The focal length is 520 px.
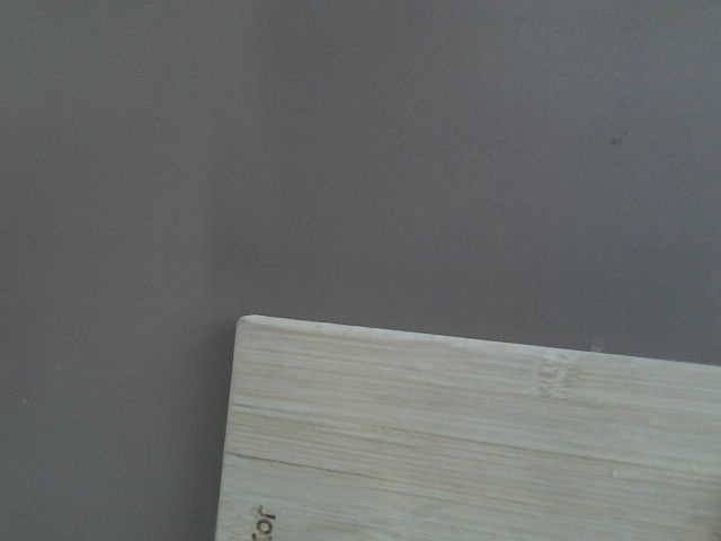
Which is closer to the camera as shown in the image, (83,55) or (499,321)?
(499,321)

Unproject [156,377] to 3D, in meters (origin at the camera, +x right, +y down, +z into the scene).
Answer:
(-0.107, 0.056, 0.272)

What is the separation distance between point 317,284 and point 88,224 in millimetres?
132

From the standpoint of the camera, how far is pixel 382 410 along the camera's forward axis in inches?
9.17

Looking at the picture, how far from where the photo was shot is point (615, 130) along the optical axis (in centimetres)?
23.4

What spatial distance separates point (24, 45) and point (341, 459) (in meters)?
0.29

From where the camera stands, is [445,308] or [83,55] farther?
[83,55]

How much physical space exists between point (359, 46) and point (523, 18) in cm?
7.8

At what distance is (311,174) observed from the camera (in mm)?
260

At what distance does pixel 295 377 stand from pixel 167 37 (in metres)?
0.19

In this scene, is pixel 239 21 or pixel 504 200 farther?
pixel 239 21

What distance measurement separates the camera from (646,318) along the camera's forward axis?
22.9 centimetres

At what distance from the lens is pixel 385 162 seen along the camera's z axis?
0.831 ft

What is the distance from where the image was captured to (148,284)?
27.5 centimetres

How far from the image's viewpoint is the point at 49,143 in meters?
0.29

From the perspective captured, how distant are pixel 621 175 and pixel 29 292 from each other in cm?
31.0

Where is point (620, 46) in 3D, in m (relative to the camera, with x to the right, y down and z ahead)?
(0.117, -0.101, 0.235)

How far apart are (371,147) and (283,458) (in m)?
0.15

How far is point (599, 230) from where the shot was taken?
0.769ft

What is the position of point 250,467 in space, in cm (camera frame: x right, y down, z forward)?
(-5.2, 9.2, 24.2)

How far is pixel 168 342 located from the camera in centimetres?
27.1
